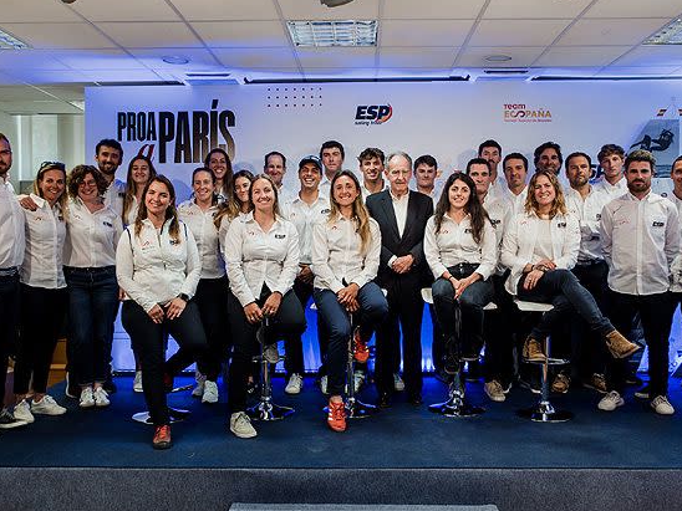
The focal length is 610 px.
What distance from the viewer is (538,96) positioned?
5.82m

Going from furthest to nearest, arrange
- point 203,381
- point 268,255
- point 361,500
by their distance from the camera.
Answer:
point 203,381
point 268,255
point 361,500

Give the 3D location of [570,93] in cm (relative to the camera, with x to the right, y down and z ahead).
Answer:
(220, -155, 582)

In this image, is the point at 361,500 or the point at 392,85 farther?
the point at 392,85

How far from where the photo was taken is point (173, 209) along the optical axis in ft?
12.0

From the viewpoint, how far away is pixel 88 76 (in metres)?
5.76

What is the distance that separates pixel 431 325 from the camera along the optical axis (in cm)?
589

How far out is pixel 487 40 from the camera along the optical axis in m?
4.76

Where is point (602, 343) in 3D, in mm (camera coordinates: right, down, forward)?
(1849, 623, 4282)

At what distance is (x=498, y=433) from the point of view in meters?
3.51

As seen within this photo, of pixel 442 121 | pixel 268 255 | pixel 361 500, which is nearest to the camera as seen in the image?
pixel 361 500

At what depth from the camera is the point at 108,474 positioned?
3.05 metres

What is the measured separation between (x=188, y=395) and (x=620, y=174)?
3.77 meters

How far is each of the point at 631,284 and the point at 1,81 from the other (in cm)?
586

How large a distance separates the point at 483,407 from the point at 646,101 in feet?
11.9

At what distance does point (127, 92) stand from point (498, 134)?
11.9 ft

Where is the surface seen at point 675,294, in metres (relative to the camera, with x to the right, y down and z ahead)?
(2.30, 0.26, 4.16)

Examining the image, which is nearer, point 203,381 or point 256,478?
point 256,478

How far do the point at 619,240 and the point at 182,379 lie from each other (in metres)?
3.47

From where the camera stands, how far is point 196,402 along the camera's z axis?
4.26 metres

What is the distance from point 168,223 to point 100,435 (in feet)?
4.23

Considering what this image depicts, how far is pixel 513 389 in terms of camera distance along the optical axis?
444cm

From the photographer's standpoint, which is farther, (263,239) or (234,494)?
(263,239)
